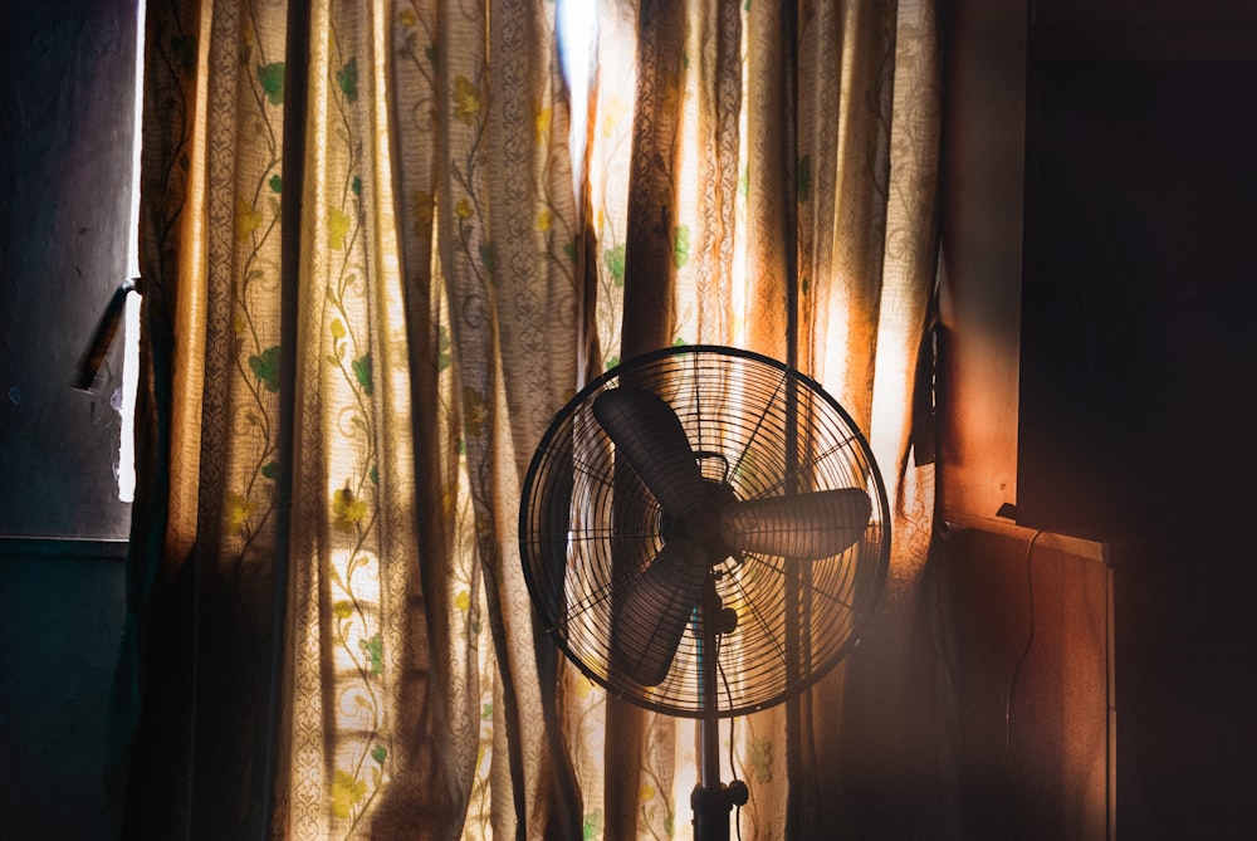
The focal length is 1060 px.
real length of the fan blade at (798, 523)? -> 0.6 ft
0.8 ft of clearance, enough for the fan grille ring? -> nope
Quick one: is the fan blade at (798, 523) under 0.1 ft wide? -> nope
